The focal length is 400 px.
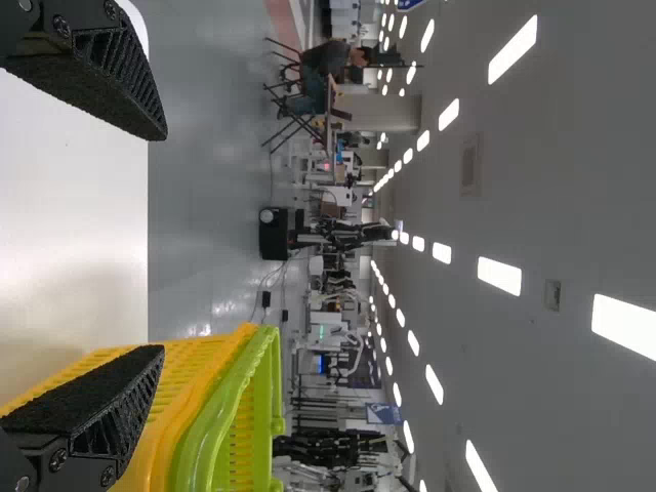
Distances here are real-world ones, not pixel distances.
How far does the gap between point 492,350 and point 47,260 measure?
485.0 cm

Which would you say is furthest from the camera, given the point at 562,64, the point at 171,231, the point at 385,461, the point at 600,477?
the point at 385,461

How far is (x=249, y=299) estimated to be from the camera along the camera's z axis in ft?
13.67

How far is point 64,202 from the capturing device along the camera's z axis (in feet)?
1.40

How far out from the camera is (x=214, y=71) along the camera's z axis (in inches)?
117.51

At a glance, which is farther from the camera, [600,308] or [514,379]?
[514,379]

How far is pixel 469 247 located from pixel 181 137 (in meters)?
4.20

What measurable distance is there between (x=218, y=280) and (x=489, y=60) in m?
4.20

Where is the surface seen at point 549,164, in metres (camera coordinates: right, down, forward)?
(1.922, -0.671, 3.451)

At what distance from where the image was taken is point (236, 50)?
3.46m

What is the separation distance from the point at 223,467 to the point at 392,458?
4.04 m

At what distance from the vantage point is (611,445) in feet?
8.40

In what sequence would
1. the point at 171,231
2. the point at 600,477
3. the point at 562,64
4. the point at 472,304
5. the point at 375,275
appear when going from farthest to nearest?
the point at 375,275 > the point at 472,304 > the point at 562,64 > the point at 600,477 > the point at 171,231

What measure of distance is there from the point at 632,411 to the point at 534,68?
3007 millimetres

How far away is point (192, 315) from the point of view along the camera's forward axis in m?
2.64

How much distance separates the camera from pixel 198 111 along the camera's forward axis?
270.1 cm

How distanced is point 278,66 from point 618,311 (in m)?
4.53

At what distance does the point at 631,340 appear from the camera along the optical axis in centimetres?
237.4

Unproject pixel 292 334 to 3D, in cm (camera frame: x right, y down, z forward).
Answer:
(-62.8, 168.5, 733.3)

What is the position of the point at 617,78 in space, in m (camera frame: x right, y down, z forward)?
(1.914, -1.081, 2.627)

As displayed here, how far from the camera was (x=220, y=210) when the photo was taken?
10.510 feet

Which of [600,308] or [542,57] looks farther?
[542,57]

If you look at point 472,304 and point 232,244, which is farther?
point 472,304
